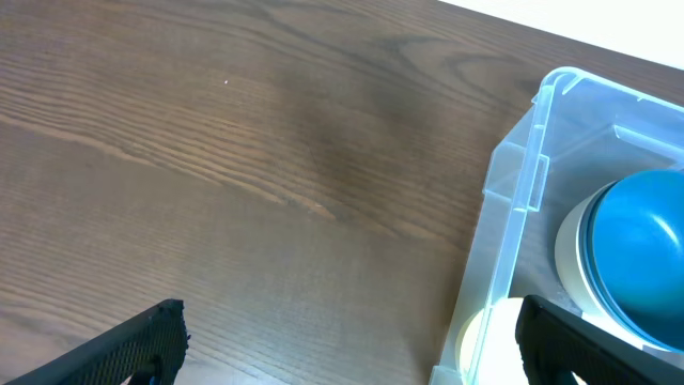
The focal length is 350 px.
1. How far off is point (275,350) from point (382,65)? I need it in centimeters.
Around 36.8 cm
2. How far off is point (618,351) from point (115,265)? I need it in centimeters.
Around 42.3 cm
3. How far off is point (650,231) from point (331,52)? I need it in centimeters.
Around 42.9 cm
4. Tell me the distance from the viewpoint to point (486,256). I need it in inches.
Around 15.8 in
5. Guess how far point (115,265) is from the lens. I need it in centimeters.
Around 36.5 cm
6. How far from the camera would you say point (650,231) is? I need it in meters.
Around 0.378 m
